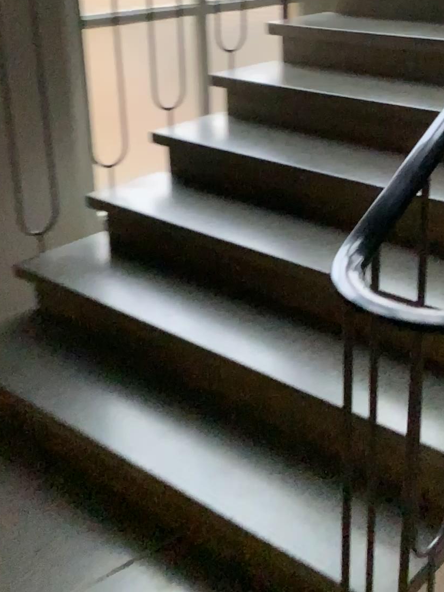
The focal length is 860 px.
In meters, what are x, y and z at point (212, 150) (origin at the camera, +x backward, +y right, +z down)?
(-2.88, -0.03, -0.49)

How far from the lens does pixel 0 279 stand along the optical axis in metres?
3.24

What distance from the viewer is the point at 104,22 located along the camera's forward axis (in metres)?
3.26

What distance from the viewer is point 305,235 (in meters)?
2.51

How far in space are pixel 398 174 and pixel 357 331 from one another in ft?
1.06

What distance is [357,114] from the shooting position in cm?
278

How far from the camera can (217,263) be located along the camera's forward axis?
8.61 ft

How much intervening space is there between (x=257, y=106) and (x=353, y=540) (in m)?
1.76

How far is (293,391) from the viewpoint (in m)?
2.06

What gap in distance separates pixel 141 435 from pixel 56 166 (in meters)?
1.37

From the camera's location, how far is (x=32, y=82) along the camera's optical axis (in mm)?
2989

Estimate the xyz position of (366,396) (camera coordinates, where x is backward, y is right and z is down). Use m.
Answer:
(-1.92, 0.32, 0.22)

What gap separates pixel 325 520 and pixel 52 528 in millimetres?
679

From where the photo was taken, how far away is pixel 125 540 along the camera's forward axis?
2080 millimetres

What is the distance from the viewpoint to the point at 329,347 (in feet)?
7.29

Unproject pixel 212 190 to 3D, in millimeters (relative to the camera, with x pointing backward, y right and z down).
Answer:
(-2940, -31, -362)
